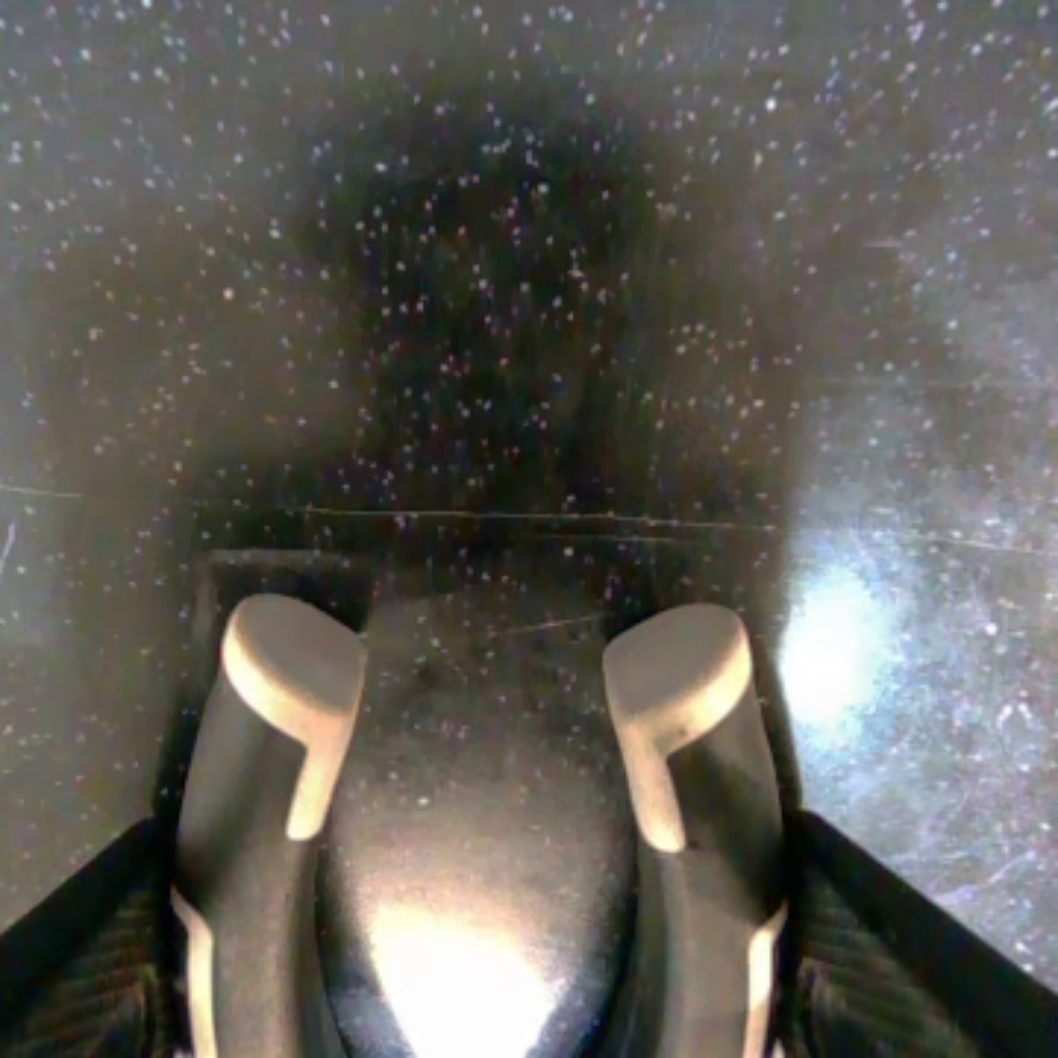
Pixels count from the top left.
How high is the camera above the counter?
84 mm
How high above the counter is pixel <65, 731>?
0 mm
